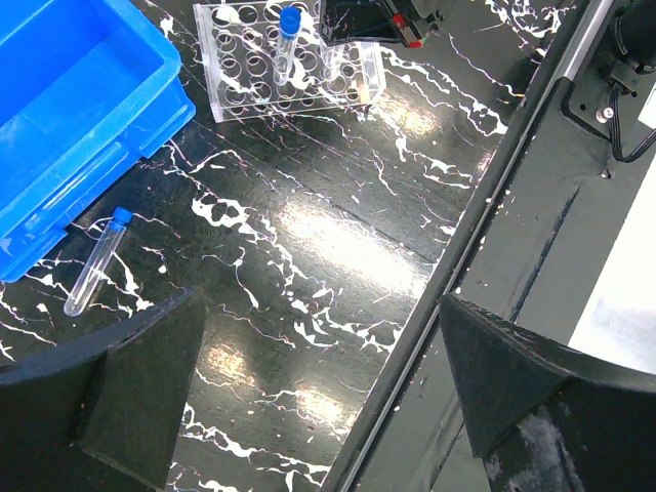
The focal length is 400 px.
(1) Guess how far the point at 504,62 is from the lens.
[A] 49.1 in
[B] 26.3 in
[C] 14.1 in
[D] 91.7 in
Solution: C
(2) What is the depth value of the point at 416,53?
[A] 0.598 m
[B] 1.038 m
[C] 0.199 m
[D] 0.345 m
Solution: D
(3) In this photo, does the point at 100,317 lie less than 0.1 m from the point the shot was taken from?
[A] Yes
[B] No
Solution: B
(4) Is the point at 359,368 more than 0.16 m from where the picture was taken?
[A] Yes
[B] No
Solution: A
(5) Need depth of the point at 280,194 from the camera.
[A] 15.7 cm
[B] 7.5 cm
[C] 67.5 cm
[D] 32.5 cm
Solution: D
